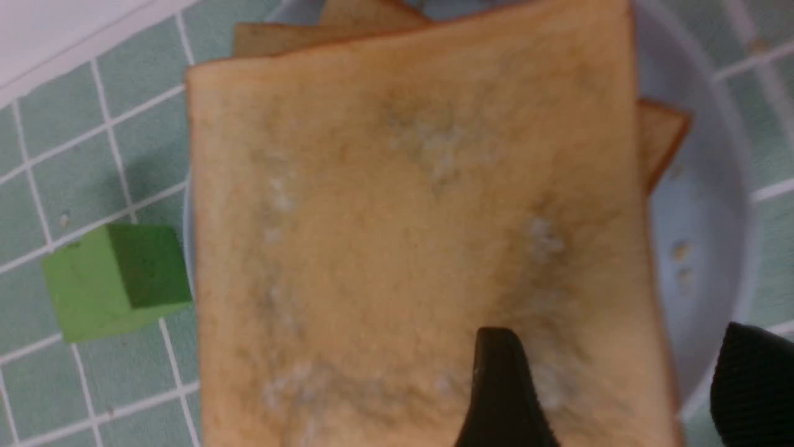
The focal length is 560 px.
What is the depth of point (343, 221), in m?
0.157
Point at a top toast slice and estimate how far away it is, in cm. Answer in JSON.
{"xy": [402, 218], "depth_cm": 15.3}
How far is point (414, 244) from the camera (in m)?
0.152
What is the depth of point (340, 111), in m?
0.159
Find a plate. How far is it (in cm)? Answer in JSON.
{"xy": [701, 205], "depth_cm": 18.3}
